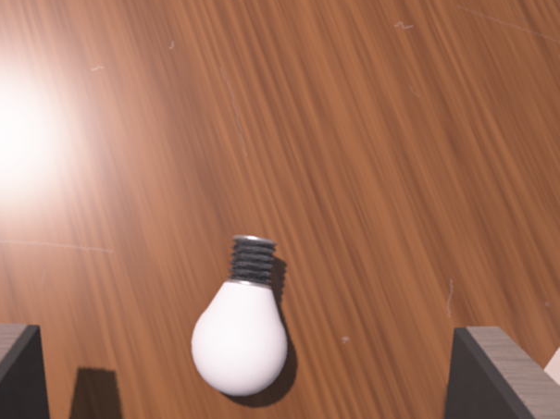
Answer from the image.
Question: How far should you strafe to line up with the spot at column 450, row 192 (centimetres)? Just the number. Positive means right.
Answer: +6.1

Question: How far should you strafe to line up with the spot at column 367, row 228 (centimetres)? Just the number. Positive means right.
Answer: +3.5

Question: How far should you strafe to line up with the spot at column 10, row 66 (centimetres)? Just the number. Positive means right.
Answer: -6.6

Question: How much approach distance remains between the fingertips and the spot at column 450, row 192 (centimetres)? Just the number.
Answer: 6.1

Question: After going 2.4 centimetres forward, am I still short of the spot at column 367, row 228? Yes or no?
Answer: yes

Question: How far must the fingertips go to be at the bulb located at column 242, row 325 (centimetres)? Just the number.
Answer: 1.6

